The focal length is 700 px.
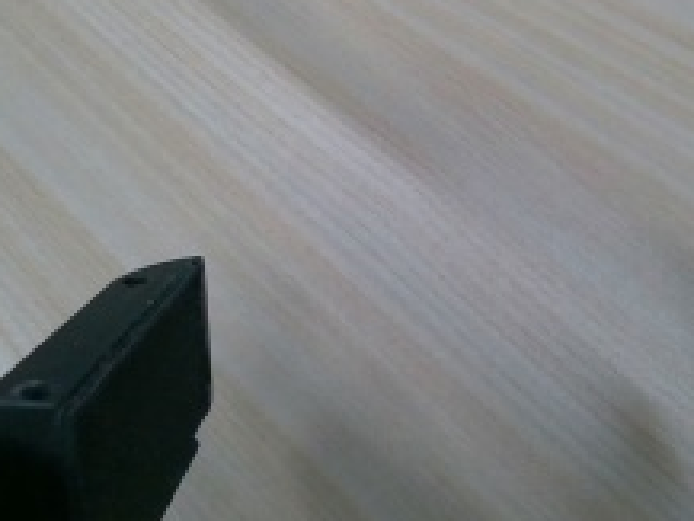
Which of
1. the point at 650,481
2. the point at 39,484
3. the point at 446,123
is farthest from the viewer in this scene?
the point at 446,123

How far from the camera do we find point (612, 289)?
0.127 m

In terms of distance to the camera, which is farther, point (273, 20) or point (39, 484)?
point (273, 20)

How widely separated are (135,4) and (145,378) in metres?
0.114

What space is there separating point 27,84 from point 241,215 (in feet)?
0.195

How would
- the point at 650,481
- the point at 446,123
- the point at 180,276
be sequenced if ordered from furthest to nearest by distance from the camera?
the point at 446,123
the point at 650,481
the point at 180,276

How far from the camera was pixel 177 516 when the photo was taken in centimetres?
11.8

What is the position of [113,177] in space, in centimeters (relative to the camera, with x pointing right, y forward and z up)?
(-4.7, 14.5, 1.7)

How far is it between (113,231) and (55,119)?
0.102ft

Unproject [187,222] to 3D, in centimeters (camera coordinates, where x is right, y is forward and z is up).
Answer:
(-3.1, 14.0, 0.8)

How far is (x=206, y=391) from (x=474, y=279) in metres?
0.057

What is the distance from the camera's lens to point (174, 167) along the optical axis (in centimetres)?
14.5

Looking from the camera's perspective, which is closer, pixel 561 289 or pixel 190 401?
pixel 190 401

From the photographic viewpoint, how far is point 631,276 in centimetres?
12.7

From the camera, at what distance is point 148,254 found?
13.8 centimetres

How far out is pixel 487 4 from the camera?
155 mm

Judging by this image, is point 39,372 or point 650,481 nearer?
point 39,372

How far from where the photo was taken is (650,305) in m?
0.125

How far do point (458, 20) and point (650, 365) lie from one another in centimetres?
8.5

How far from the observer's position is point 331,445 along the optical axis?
12.1 cm

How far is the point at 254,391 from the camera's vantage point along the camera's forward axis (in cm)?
12.6

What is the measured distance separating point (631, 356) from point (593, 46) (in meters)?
0.070

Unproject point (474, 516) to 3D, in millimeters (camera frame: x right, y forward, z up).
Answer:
(21, 114, -42)
